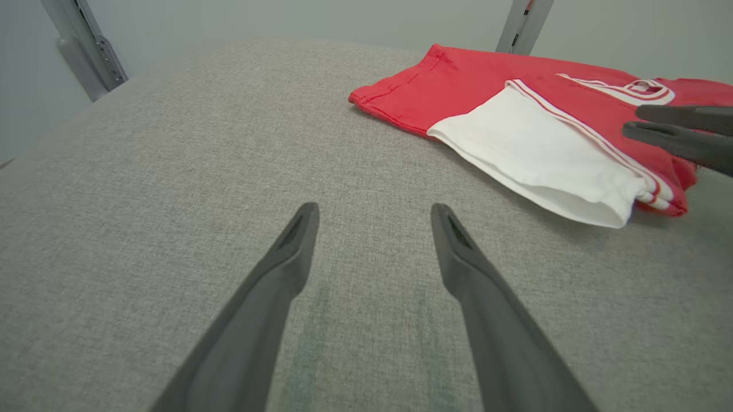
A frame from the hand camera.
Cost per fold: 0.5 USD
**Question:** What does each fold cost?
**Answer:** 0.5 USD

**Question:** I want to know how far the spot at 130,341 is from the camera. Use centimetres. Leave out the unit.
**Answer:** 11.6

**Question:** Which sits in front relative to the camera, the spot at 308,210 or the spot at 657,343?
**Answer:** spot at 308,210

**Question:** Say the depth of the jersey at 458,80. Use centimetres. Leave out the unit.
**Answer:** 26.8

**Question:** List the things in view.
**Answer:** A red and white garment on a grey fabric-like surface, dark gripper fingers, and metal posts by a pale wall.

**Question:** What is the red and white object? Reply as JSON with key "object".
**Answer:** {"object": "garment"}

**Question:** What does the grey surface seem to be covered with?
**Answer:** Woven fabric

**Question:** How far is the spot at 389,62 from where the picture was taken (centimetres)? Leave out the unit.
**Answer:** 31.8

